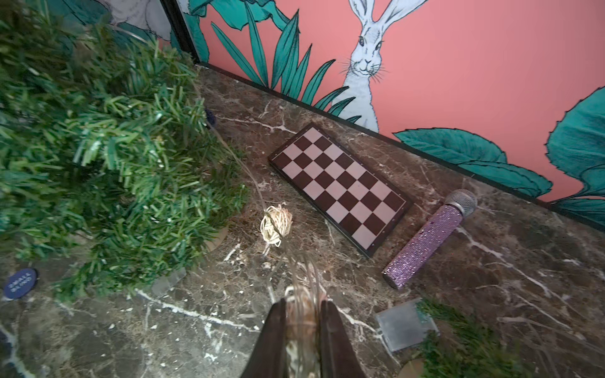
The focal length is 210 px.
Of the two, the surface at [331, 100] and the surface at [95, 129], the one nearest the camera is the surface at [95, 129].
Between the surface at [481, 195] and the surface at [331, 100], the distance is 15.8 inches.
The depth at the surface at [370, 329] is 13.7 inches.
The camera sees the surface at [453, 226] at a depth of 15.3 inches.
The photo places the surface at [470, 199] at a depth of 15.7 inches.
In this image, the depth of the surface at [446, 258] is roughly 15.7 inches.
The depth at the surface at [481, 195] is 18.0 inches.
Measured in 3D, the distance from the surface at [370, 329] to the surface at [470, 199] is 11.4 inches.
